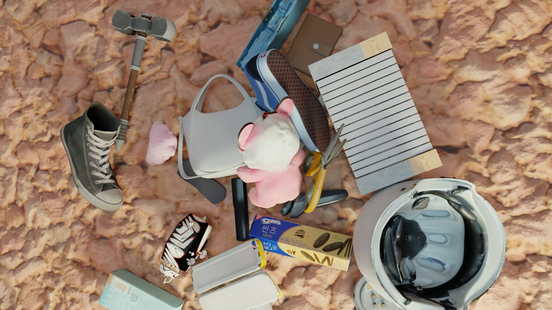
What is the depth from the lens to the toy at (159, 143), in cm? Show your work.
Opposite edges: (161, 121), (154, 165)
Physical size across the line of sight ≈ 10.0 cm
Size in pixels = √((161 − 154)² + (165 − 121)²) = 45 px
Focal length ≈ 400 px
Distance = focal length × physical size ÷ size in pixels = 400 × 10.0 ÷ 45 = 88.9 cm
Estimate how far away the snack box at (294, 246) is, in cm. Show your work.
Opposite edges: (249, 228), (351, 254)
Physical size across the line of sight ≈ 21.2 cm
Size in pixels = √((351 − 249)² + (254 − 228)²) = 105 px
Distance = focal length × physical size ÷ size in pixels = 400 × 21.2 ÷ 105 = 80.8 cm
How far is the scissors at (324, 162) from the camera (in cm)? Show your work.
Opposite edges: (342, 124), (303, 211)
Physical size across the line of sight ≈ 17.4 cm
Size in pixels = √((342 − 303)² + (211 − 124)²) = 95 px
Distance = focal length × physical size ÷ size in pixels = 400 × 17.4 ÷ 95 = 73.3 cm
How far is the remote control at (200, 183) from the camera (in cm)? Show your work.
Opposite edges: (182, 164), (224, 197)
Physical size across the line of sight ≈ 11.8 cm
Size in pixels = √((224 − 182)² + (197 − 164)²) = 53 px
Distance = focal length × physical size ÷ size in pixels = 400 × 11.8 ÷ 53 = 89.1 cm
